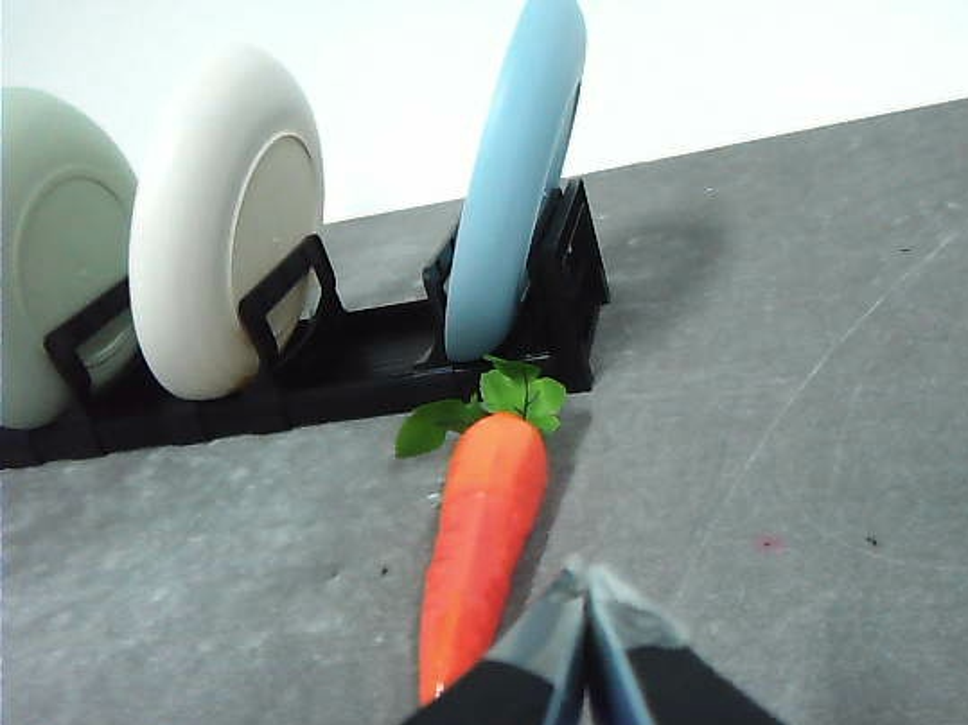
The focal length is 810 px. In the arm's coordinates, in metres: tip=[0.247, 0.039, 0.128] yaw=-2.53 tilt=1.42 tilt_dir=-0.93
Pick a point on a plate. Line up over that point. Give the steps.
Plate: at (228, 198)
Spot straight below the gripper: below the image
Gap right in the image ≈ -0.170 m
Gap up in the image ≈ 0.284 m
Image right, in the arm's axes = (cos(yaw), sin(yaw)) = (cos(-2.53), sin(-2.53)) = (-0.819, -0.574)
Image up, in the arm's axes = (-sin(yaw), cos(yaw)) = (0.574, -0.819)
Move = gap right × image right + gap up × image up = -0.170 × (-0.819, -0.574) + 0.284 × (0.574, -0.819) = (0.302, -0.135) m
Goal = tip + move = (0.247, 0.039) + (0.302, -0.135) = (0.549, -0.096) m
Length of the move = √(0.302² + (-0.135)²) = 0.331 m
Lined up to begin with (within 0.02 m)? 0.331 ≥ 0.02, so no
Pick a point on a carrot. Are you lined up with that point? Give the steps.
Carrot: at (496, 471)
Spot straight below the gripper: below the image
Gap right in the image ≈ -0.052 m
Gap up in the image ≈ 0.165 m
Image right, in the arm's axes = (cos(yaw), sin(yaw)) = (cos(-2.53), sin(-2.53)) = (-0.819, -0.574)
Image up, in the arm's axes = (-sin(yaw), cos(yaw)) = (0.574, -0.819)
Move = gap right × image right + gap up × image up = -0.052 × (-0.819, -0.574) + 0.165 × (0.574, -0.819) = (0.137, -0.105) m
Goal = tip + move = (0.247, 0.039) + (0.137, -0.105) = (0.384, -0.066) m
Length of the move = √(0.137² + (-0.105)²) = 0.173 m
Lined up (within 0.02 m)? 0.173 ≥ 0.02, so no
